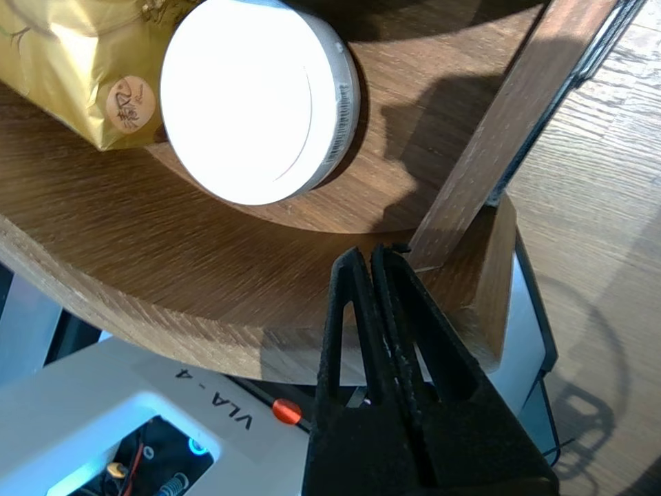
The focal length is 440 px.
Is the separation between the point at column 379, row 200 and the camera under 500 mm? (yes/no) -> yes
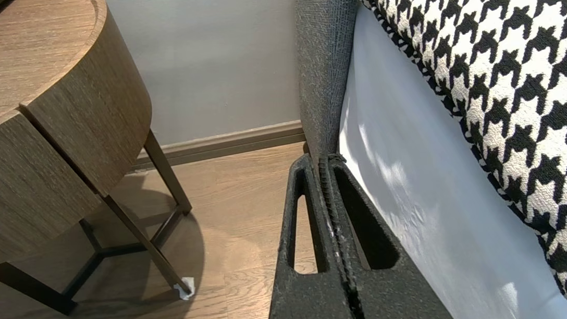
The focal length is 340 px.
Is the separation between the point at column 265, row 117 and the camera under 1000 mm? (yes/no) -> yes
